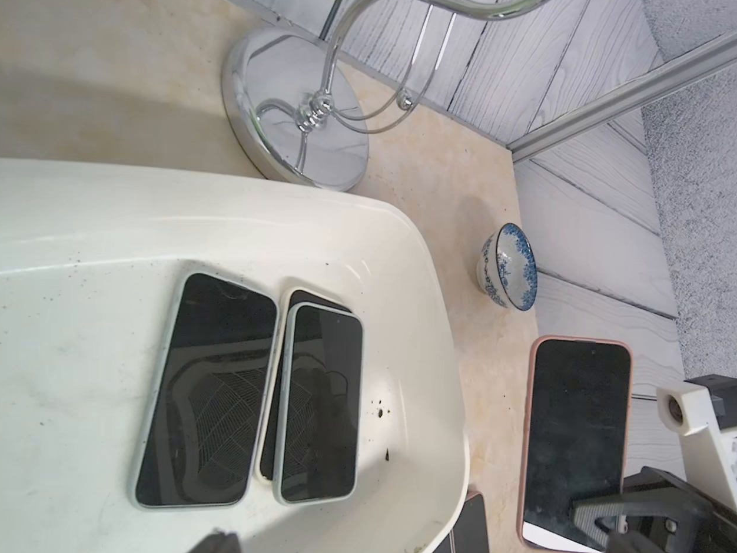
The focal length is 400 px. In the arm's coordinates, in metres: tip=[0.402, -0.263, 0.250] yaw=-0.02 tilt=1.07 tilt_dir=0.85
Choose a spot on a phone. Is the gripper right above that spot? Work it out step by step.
Phone: pixel (576, 420)
Spot straight below the gripper: (121, 473)
Error right in the image ≈ 0.189 m
Error up in the image ≈ 0.030 m
Image right, in the arm's axes = (cos(yaw), sin(yaw)) = (cos(-0.02), sin(-0.02)) = (1.000, -0.020)
Image up, in the arm's axes = (-sin(yaw), cos(yaw)) = (0.020, 1.000)
Move = error right × image right + error up × image up = 0.189 × (1.000, -0.020) + 0.030 × (0.020, 1.000) = (0.190, 0.026) m
Goal = tip + move = (0.402, -0.263) + (0.190, 0.026) = (0.592, -0.237) m
Length of the move = √(0.190² + 0.026²) = 0.192 m
Lined up (within 0.02 m)? 0.192 ≥ 0.02, so no
